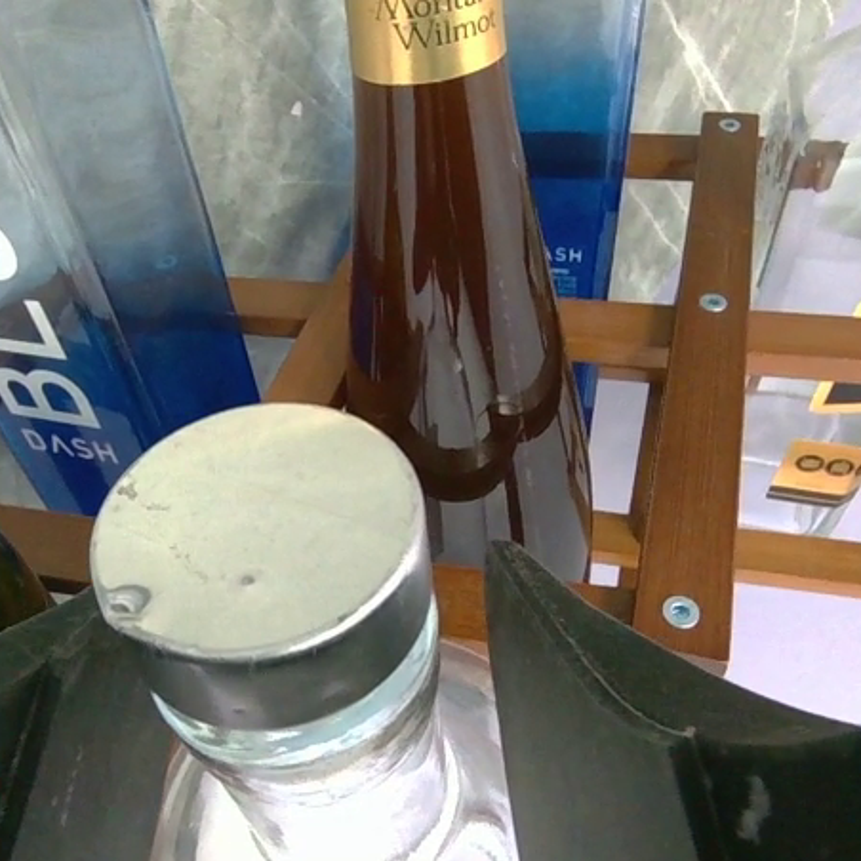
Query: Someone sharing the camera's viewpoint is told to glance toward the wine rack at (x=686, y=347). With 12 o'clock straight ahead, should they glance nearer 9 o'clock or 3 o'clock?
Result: 3 o'clock
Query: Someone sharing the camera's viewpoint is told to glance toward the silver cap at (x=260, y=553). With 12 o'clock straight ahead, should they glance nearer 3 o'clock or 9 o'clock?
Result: 9 o'clock
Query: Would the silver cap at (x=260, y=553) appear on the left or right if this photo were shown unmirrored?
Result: left
